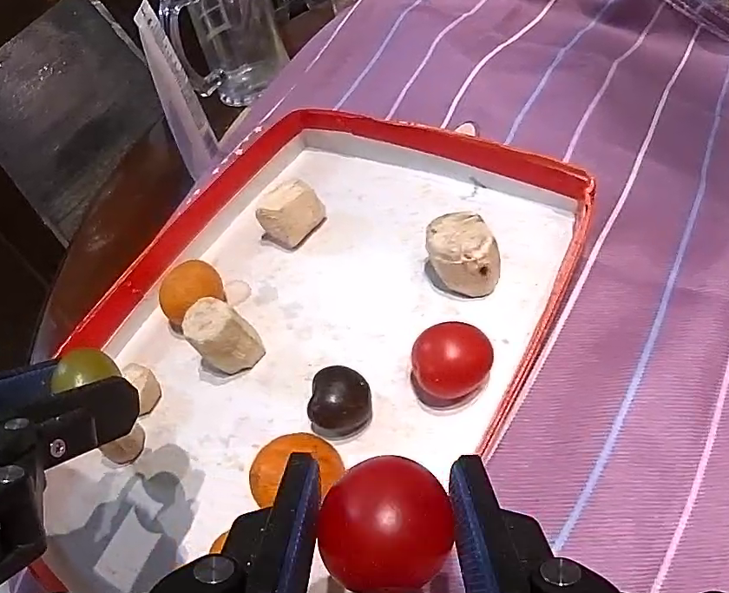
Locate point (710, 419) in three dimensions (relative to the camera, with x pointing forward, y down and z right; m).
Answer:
(0.188, 0.050, 0.147)

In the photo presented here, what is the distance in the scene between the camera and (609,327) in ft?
0.742

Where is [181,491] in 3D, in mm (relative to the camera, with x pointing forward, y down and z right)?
(211, 84, -80)

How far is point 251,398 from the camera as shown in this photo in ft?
0.774

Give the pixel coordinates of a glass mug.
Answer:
[223,25]

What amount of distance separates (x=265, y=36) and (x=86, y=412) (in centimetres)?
43.0

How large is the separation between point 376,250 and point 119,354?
0.151 m

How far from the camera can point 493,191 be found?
0.294m

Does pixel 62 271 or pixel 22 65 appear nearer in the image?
pixel 62 271

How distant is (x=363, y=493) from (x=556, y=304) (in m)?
0.138

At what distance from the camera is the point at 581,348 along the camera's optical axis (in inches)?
8.74

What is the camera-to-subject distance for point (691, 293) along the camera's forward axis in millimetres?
228

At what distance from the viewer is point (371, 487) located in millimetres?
106

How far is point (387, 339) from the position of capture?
244mm

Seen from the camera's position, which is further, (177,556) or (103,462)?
(103,462)

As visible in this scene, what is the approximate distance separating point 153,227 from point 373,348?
0.240m

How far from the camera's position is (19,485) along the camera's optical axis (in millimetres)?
83
